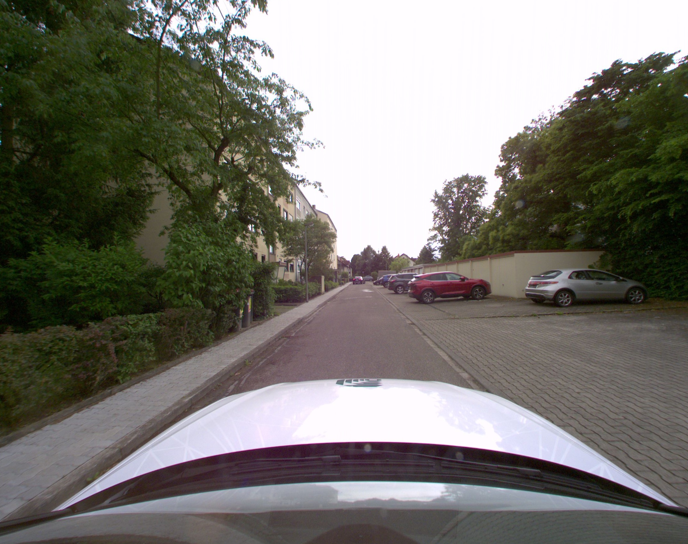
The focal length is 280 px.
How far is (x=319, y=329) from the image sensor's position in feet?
26.4

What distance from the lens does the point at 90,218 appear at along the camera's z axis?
332 inches

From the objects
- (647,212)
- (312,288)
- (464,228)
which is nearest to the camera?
(647,212)

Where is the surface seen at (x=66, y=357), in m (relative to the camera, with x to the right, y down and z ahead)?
(-3.02, 0.92, 3.14)

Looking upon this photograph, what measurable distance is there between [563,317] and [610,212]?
6.81 m

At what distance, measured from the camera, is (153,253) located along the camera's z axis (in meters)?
16.0

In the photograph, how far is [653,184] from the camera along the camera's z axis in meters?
9.58

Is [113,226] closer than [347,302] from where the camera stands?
Yes

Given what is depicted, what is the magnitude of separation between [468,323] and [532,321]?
1.90 m

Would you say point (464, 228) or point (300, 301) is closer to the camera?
point (300, 301)

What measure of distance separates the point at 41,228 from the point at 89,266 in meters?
4.36

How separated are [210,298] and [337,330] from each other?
3.30 m

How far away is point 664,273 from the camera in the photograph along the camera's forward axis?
1092 centimetres

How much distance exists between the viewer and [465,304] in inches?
500

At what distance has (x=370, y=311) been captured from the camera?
38.2ft

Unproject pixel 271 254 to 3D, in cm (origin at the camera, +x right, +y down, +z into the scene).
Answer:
(-669, -163, 2615)

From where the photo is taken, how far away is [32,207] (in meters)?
7.28

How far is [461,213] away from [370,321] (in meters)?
44.3

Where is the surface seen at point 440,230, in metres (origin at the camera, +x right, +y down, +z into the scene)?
(17.89, -7.52, 50.83)

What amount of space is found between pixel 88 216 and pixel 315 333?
733 cm

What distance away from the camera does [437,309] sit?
39.3ft

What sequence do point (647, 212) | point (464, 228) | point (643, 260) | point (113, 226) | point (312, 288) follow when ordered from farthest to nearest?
1. point (464, 228)
2. point (312, 288)
3. point (643, 260)
4. point (647, 212)
5. point (113, 226)

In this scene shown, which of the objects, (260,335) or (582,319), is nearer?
(260,335)
